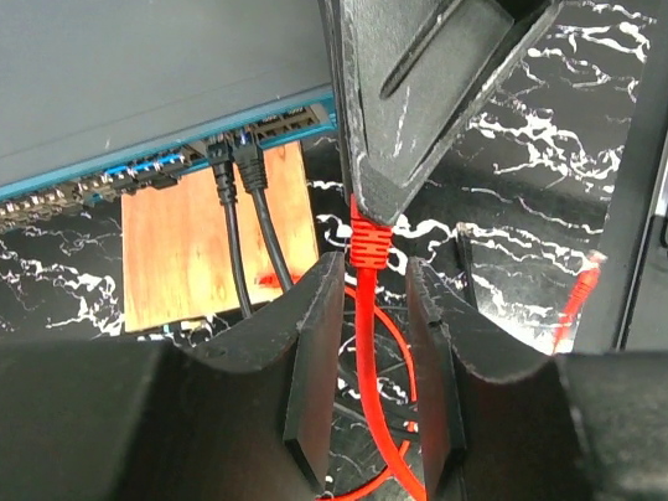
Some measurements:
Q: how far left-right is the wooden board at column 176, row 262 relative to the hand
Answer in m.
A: 0.227 left
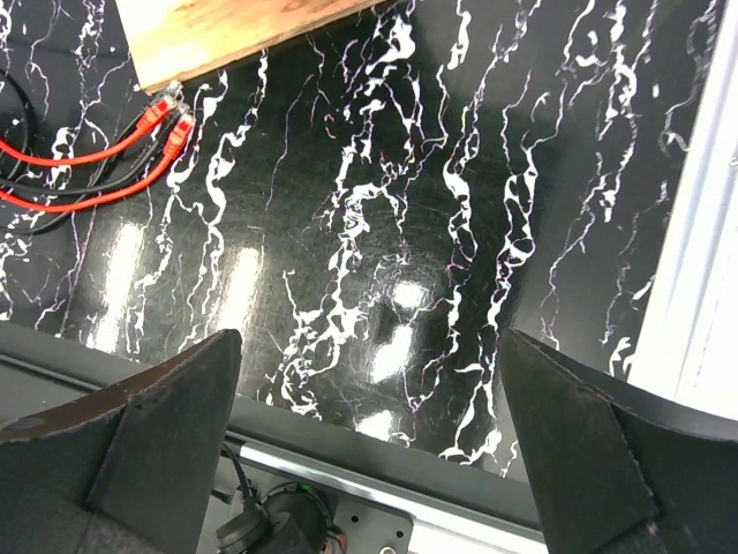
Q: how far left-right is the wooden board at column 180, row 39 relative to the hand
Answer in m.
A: 0.179 left
